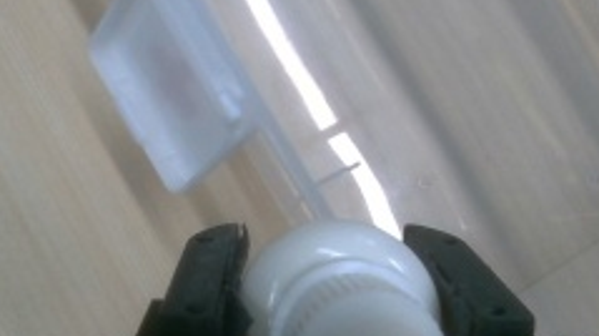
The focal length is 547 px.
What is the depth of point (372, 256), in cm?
8.2
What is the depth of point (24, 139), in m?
0.255
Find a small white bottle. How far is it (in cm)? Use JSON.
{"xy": [344, 324], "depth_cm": 6.9}
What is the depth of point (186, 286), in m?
0.083
